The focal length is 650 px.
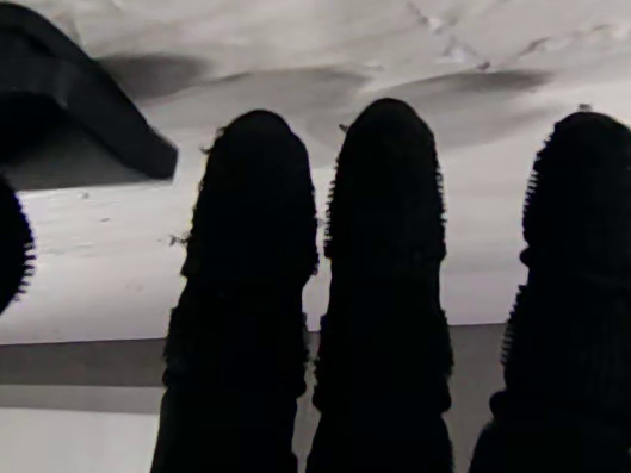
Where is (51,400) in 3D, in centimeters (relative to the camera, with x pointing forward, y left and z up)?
(64.5, 24.8, -15.3)

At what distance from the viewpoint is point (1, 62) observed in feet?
0.301

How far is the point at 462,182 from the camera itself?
0.156 m

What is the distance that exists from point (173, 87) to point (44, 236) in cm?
13.1

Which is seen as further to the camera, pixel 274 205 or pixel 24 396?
pixel 24 396

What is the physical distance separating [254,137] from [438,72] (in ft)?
0.111

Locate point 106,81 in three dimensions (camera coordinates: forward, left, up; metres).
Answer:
(0.106, 0.034, 0.025)

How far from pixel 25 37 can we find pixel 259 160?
38 millimetres

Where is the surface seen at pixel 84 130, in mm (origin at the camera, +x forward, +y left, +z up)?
(101, 35, 17)

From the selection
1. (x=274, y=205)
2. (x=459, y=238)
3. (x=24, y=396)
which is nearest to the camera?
(x=274, y=205)

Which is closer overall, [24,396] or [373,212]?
[373,212]

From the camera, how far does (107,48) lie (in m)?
0.100

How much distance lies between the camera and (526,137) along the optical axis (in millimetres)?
129

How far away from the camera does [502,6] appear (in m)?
0.085

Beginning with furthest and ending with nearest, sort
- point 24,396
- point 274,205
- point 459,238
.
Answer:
point 24,396 → point 459,238 → point 274,205

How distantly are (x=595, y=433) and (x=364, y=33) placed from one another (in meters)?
0.066

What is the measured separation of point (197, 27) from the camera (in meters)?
0.094

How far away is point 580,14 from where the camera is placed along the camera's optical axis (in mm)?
86

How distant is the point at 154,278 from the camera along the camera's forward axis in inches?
11.33

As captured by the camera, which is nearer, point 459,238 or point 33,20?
point 33,20

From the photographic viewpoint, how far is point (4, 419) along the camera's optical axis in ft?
2.205

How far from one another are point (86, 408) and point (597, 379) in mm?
606
